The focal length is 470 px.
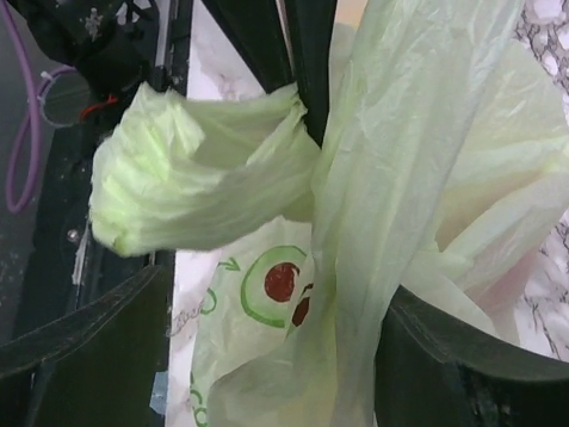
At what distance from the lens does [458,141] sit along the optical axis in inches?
3.70

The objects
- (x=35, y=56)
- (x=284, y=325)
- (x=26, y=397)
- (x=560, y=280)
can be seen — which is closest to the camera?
(x=26, y=397)

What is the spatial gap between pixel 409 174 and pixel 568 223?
11.79 inches

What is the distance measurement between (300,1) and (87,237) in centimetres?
37.7

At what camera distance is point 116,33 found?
1.491 ft

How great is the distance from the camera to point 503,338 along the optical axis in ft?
1.037

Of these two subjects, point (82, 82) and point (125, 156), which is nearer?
point (125, 156)

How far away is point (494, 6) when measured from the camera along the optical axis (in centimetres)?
8.6

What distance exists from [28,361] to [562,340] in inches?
13.02

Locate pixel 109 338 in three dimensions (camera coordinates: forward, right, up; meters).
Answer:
(0.095, -0.036, -0.025)

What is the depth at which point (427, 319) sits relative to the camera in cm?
9.7

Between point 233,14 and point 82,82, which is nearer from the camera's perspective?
point 233,14

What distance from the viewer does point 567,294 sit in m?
0.319

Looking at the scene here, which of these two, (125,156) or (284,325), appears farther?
(284,325)

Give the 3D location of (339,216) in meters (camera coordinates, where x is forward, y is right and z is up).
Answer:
(0.120, 0.014, -0.001)

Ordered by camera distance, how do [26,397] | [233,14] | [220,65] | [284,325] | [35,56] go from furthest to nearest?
[35,56]
[220,65]
[284,325]
[233,14]
[26,397]

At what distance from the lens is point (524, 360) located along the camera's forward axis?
7.2cm

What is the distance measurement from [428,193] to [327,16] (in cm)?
5.8

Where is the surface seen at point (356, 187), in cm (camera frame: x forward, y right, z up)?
(11.0, 1.7, 0.6)

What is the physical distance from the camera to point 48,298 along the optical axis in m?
0.419

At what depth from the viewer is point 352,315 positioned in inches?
4.57

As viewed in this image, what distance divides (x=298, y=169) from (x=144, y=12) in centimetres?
50.6

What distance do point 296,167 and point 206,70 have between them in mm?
402
